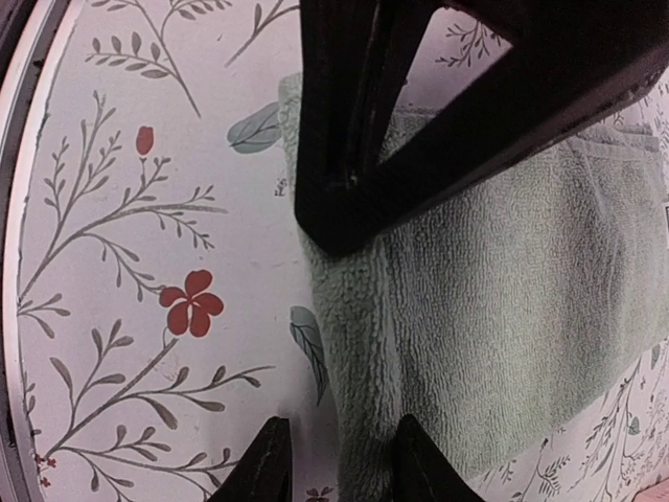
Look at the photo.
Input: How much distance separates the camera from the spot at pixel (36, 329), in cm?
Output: 7.8 cm
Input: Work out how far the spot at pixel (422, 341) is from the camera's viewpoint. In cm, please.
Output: 10.7 cm
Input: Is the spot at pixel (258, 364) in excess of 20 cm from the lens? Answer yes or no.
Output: no
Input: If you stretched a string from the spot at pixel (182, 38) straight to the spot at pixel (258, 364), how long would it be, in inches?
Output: 4.1 in
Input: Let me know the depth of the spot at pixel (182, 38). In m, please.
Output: 0.091 m
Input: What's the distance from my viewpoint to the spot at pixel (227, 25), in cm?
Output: 9.6 cm
